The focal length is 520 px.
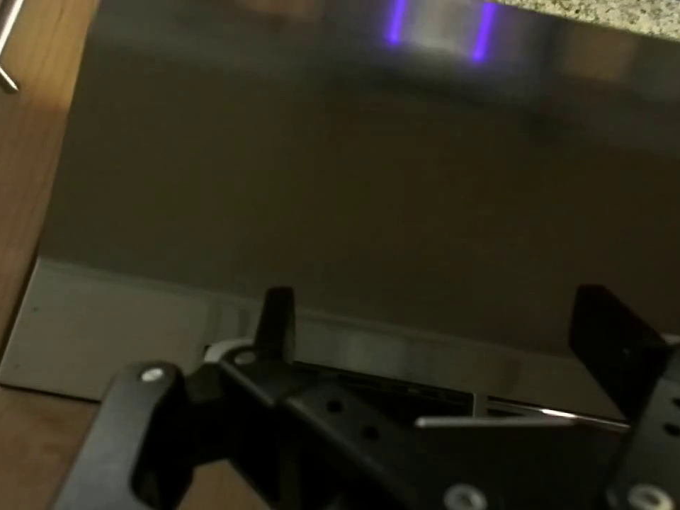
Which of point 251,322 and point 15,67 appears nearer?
point 251,322

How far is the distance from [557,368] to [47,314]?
275 millimetres

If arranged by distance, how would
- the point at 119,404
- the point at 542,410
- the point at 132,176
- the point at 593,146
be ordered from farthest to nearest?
the point at 542,410, the point at 132,176, the point at 593,146, the point at 119,404

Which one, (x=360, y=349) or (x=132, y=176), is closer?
(x=132, y=176)

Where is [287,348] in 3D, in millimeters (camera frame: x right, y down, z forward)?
(-13, 24, 133)

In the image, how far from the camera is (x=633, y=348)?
12.9 centimetres

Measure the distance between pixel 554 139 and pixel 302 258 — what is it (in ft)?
0.406

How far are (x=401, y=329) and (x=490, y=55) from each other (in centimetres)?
15.7

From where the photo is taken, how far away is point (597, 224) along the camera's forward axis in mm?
208

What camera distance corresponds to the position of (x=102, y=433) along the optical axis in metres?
0.090

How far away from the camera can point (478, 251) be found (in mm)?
230

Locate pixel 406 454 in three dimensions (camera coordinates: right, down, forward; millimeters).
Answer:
(10, 30, 79)

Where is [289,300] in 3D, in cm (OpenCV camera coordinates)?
(-1.4, 1.3, 14.5)

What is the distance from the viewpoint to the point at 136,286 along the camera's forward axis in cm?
27.6

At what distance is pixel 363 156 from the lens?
0.194 meters

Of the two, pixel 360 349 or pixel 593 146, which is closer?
pixel 593 146

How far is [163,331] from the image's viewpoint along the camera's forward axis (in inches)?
10.72

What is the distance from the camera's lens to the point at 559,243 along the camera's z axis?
21.9 centimetres

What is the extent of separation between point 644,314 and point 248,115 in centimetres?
20.8

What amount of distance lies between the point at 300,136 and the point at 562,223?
110 mm

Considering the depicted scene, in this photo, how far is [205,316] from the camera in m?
0.276

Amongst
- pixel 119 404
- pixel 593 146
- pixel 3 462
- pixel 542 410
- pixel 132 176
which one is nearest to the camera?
pixel 119 404

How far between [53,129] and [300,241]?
0.571 feet
